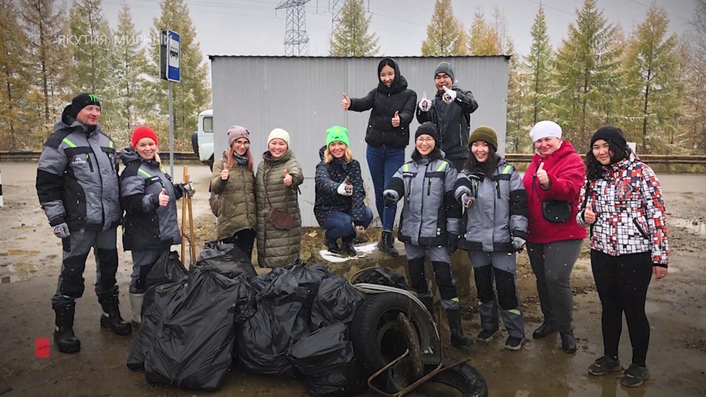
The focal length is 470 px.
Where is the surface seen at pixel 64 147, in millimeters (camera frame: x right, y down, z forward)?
(-2329, -412, 3789)

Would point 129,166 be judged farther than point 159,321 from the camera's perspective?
Yes

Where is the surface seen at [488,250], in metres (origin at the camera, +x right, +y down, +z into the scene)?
(1.09, 0.42, 3.79)

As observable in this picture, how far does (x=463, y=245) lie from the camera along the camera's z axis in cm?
392

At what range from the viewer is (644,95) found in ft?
83.3

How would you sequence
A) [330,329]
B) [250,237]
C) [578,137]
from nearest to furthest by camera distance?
[330,329]
[250,237]
[578,137]

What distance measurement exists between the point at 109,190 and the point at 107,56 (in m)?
29.2

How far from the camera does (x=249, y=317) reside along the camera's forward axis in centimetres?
350

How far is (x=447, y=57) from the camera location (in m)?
8.08

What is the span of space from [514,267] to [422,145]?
1.26 metres

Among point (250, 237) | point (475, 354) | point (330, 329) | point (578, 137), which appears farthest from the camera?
point (578, 137)

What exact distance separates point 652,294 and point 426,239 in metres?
3.28

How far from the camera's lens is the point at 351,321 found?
11.1ft

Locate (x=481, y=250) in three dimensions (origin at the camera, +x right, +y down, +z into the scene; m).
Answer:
(1.05, 0.42, 3.84)

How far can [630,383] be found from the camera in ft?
10.9

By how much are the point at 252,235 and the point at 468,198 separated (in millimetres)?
2152

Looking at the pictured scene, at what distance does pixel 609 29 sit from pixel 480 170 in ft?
82.8

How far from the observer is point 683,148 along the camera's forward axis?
82.2ft

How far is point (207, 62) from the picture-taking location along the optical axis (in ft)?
104

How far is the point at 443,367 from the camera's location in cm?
317

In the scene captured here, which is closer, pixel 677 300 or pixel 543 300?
pixel 543 300

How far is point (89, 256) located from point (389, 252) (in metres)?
4.71

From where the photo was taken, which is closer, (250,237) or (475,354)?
(475,354)
